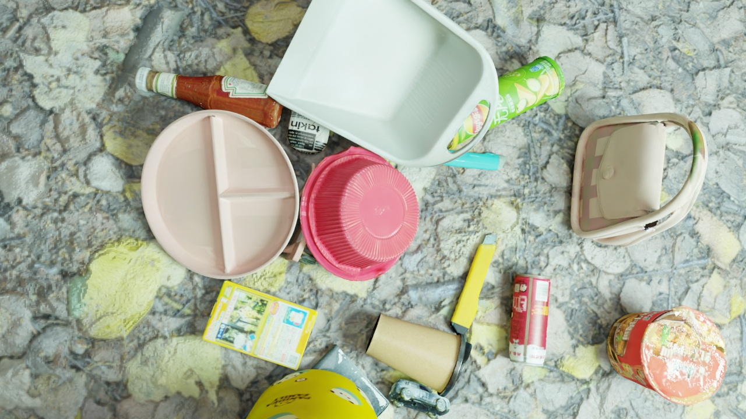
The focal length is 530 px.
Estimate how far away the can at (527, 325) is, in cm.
81.2
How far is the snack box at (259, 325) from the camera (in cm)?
75.5
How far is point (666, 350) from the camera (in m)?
0.758
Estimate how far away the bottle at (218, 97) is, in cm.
77.2
